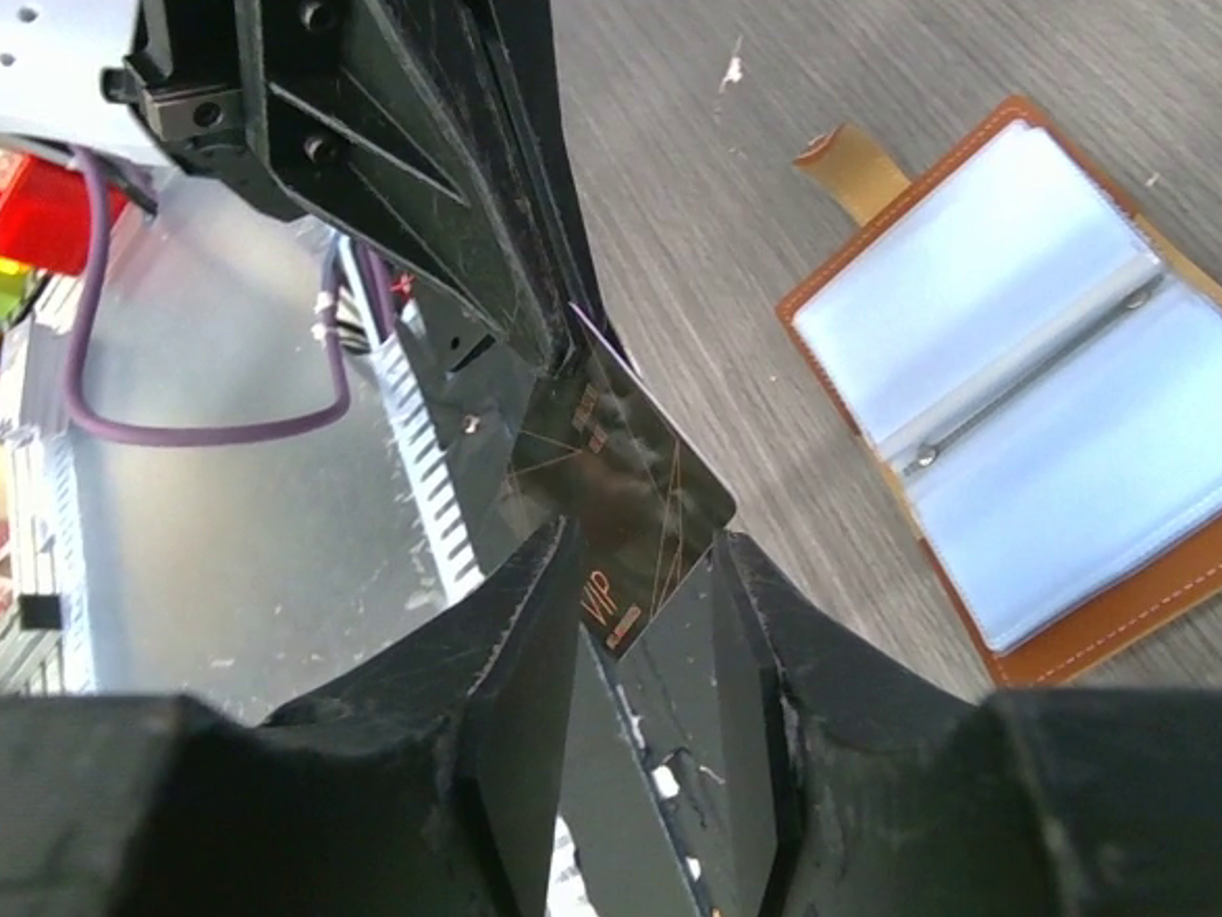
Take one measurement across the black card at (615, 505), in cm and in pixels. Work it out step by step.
Actual size ≈ 5.0 cm
Opposite edges: (531, 400), (679, 585)
Apparent size = √((679 - 531)² + (585 - 400)²) = 237 px
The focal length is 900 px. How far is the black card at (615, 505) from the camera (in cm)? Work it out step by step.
Depth = focal length × actual size / apparent size = 900 × 5.0 / 237 = 19.0 cm
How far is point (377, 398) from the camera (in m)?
0.46
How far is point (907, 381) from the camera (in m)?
0.28
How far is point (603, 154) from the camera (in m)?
0.39
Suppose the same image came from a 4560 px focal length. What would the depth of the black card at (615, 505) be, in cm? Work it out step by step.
Depth = focal length × actual size / apparent size = 4560 × 5.0 / 237 = 96.2 cm
